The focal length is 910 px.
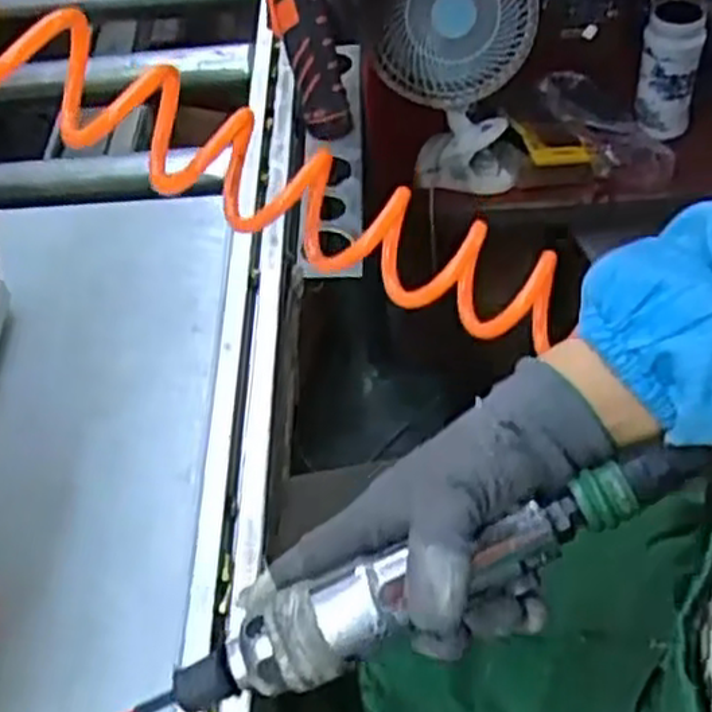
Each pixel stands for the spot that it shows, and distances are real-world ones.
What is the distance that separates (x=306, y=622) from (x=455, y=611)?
69 millimetres

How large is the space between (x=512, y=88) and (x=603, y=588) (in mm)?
808

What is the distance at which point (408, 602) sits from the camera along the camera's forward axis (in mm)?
379

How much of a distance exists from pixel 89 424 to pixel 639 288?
1.187 ft

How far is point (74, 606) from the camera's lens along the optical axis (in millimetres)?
530

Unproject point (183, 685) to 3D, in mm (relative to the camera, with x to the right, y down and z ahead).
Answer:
(-78, 147, 422)

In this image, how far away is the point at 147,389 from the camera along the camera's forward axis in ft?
2.003

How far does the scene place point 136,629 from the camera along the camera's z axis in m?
0.524

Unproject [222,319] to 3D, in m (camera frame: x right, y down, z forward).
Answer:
(-0.094, -0.027, 0.636)

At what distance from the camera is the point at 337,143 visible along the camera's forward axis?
76.4 centimetres

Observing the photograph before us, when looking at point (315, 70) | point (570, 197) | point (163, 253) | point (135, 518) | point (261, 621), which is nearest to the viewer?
point (261, 621)

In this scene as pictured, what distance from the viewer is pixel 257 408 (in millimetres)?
589

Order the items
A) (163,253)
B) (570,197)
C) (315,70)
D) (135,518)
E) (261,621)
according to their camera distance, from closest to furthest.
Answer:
(261,621), (135,518), (163,253), (315,70), (570,197)

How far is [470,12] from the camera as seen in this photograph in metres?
1.042

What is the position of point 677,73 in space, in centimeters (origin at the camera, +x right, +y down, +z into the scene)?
(41.1, -36.4, 114.9)

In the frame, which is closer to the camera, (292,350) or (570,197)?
(292,350)

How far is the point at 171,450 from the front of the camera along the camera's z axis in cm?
57.8

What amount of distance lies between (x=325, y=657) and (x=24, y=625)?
208mm

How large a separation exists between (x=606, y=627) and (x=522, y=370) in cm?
15.6

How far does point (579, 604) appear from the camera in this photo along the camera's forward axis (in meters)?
0.518

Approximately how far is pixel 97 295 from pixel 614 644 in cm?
41.6

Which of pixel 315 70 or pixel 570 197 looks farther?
pixel 570 197
